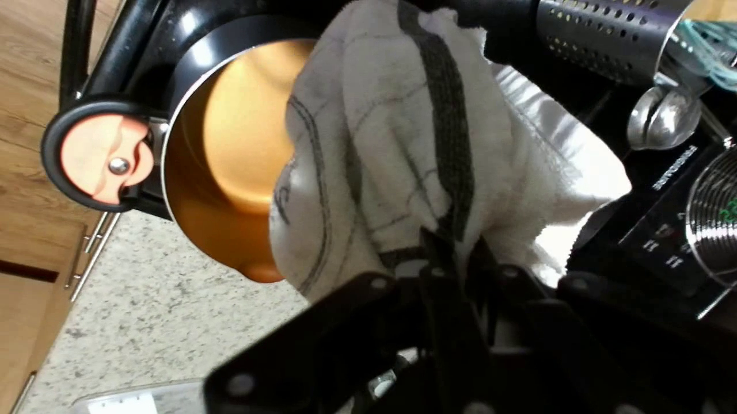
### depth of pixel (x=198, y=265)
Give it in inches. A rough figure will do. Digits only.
23

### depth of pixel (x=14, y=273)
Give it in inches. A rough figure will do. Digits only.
51

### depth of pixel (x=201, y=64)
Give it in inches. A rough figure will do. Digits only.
12

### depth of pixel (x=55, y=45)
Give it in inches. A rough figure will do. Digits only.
44

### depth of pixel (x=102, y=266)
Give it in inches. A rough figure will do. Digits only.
21

